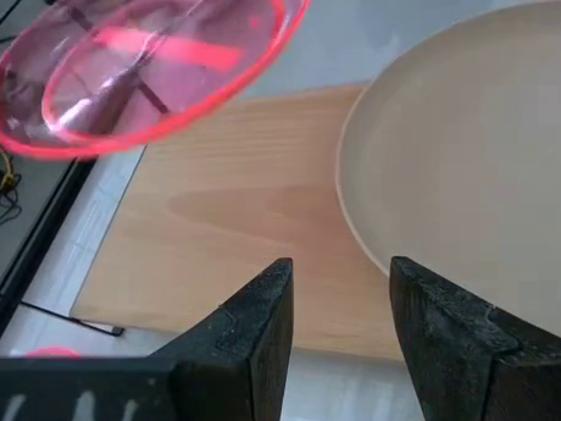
Q1. Where along the depth axis is the point at (67, 186), counting from the camera in mm? Return JSON.
A1. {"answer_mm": 444}

Q2. Say the depth of the point at (32, 251). (in mm) Return JSON.
A2. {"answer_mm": 409}

Q3. How far do you reckon the point at (260, 267) is from the point at (383, 62) in mm? Return JSON.
A3. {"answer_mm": 229}

Q4. Tell me how far into the scene the point at (260, 267) sits, measured from the camera. (in mm) Return JSON.
A4. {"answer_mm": 247}

